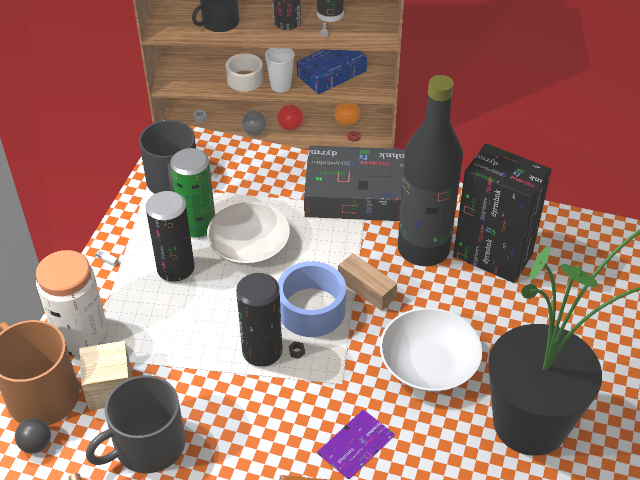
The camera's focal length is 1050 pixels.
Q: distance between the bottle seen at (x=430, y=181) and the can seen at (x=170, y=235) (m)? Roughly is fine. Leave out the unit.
0.3

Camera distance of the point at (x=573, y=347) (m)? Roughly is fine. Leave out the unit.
1.2

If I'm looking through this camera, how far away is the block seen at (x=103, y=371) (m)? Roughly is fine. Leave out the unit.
1.3

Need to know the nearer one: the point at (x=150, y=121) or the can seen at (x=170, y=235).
can seen at (x=170, y=235)

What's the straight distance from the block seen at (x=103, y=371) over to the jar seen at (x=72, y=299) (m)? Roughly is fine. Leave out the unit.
0.1

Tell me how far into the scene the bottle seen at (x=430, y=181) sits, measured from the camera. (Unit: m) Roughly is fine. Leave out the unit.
1.4

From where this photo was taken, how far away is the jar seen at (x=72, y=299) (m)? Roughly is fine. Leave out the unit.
1.3

